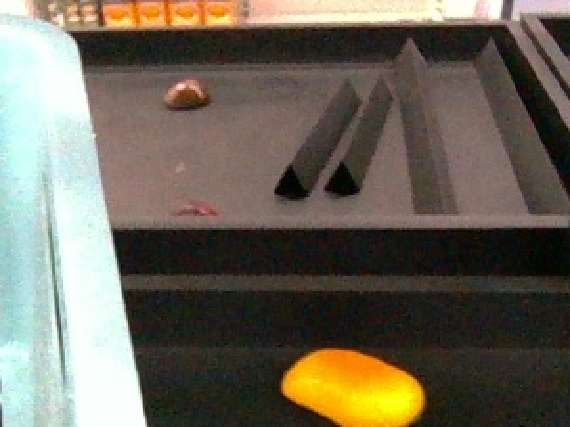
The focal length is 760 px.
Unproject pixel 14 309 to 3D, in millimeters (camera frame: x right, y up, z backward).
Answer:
(-151, -54, -425)

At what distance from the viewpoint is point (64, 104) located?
31.3 centimetres

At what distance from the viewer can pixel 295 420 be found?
599 mm

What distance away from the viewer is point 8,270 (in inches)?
16.17

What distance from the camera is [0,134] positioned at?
0.365 metres

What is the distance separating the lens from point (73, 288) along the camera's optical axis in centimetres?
23.5

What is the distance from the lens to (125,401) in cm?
20.1

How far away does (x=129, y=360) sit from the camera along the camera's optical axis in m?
0.213

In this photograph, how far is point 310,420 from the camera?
2.003 ft

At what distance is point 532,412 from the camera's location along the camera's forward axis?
65.4 centimetres
